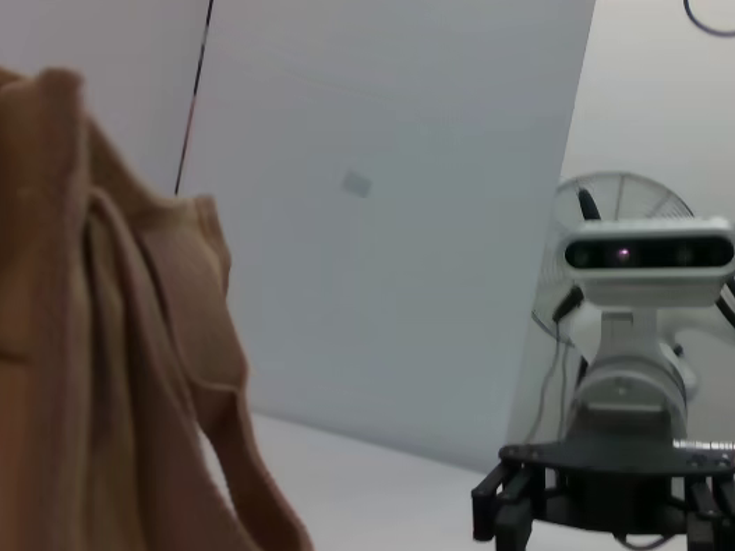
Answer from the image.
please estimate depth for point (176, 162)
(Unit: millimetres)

That's 906 millimetres.

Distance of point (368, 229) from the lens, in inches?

Point (368, 229) sits about 34.0 inches away.

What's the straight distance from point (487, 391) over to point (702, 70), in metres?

Around 1.868 metres, point to point.

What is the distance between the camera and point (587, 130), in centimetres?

About 242.7 centimetres.

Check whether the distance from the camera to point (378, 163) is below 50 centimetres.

no

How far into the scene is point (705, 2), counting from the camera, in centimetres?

I'd say 237.3 centimetres.

